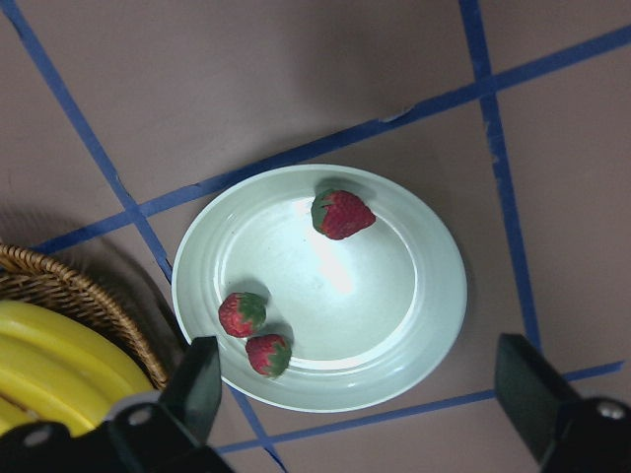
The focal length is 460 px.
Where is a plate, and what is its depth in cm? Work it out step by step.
Position in the image: (385, 295)
Edges: (172, 288), (466, 288)
Span in the image = 466 − 172 = 294 px
Physical span ≈ 19.6 cm
Distance from the camera = focal length × physical span ÷ span in the image = 460 × 19.6 ÷ 294 = 30.7 cm
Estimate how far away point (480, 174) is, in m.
0.289
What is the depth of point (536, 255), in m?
0.313
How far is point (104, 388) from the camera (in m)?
0.322
